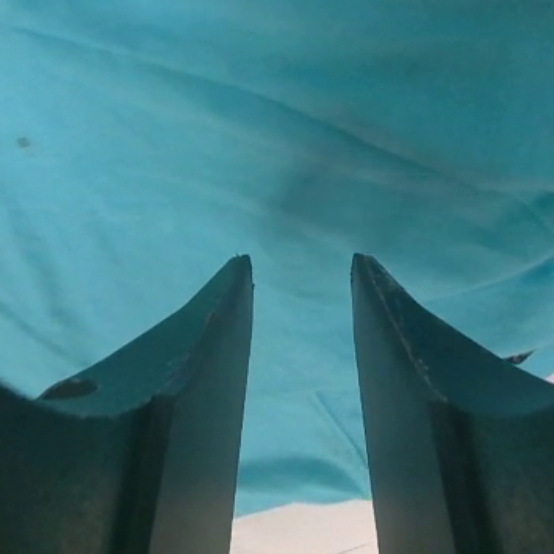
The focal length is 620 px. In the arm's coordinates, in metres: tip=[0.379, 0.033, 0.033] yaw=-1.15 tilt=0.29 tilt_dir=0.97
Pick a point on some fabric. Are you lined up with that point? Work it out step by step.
Fabric: pixel (121, 50)
Going straight down, the gripper lands at: (317, 192)
Offset right in the picture ~ -0.052 m
Offset up in the picture ~ 0.038 m
Picture right, in the arm's axes = (cos(yaw), sin(yaw)) = (cos(-1.15), sin(-1.15)) = (0.408, -0.913)
Picture up, in the arm's axes = (-sin(yaw), cos(yaw)) = (0.913, 0.408)
Move = offset right * picture right + offset up * picture up = -0.052 * (0.408, -0.913) + 0.038 * (0.913, 0.408) = (0.013, 0.063) m
Target = tip + move = (0.379, 0.033) + (0.013, 0.063) = (0.392, 0.096) m
Distance to move = sqrt(0.013**2 + 0.063**2) = 0.064 m
Lined up (within 0.02 m)? 0.064 >= 0.02, so no
